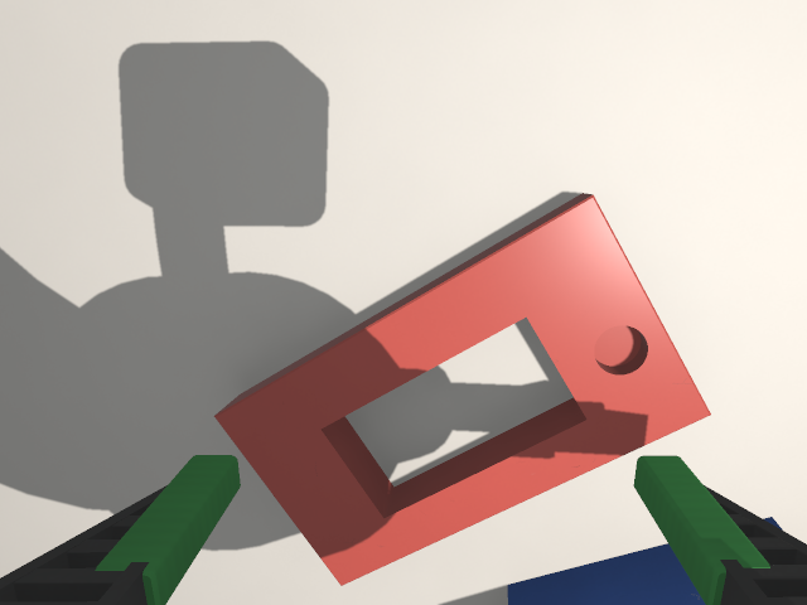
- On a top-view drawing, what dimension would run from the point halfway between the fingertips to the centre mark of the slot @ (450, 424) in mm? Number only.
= 7
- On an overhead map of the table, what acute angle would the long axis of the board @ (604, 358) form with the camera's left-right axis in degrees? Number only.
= 33
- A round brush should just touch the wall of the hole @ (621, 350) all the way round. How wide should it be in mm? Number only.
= 13
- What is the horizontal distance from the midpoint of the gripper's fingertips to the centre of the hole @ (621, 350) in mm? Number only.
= 46
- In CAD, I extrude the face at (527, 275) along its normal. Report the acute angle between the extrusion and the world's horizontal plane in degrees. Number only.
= 90
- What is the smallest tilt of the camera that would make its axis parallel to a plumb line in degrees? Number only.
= 18
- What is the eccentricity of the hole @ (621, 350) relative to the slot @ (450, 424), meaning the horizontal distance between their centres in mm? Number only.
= 50
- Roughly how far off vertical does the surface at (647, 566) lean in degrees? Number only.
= 0
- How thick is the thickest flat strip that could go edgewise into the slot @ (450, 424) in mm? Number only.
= 33
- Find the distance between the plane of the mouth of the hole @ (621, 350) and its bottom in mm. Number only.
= 6
